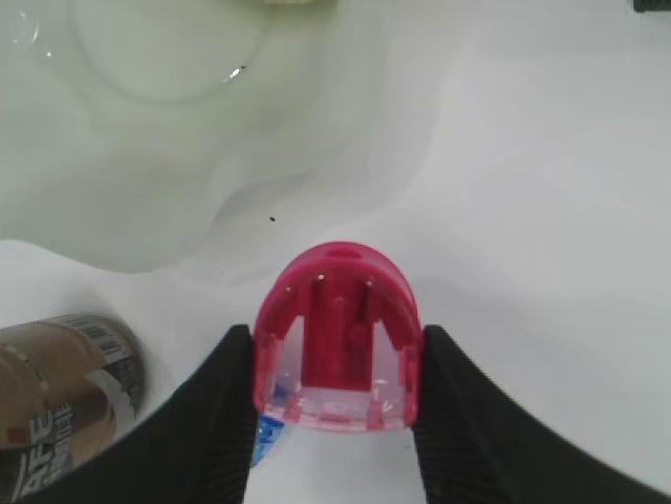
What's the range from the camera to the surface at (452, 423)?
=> 8.4 centimeters
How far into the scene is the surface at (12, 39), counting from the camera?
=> 21.6 centimeters
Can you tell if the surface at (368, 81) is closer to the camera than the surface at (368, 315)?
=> Nope
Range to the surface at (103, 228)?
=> 17.1 centimeters
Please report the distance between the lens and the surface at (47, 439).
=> 15.7 centimeters
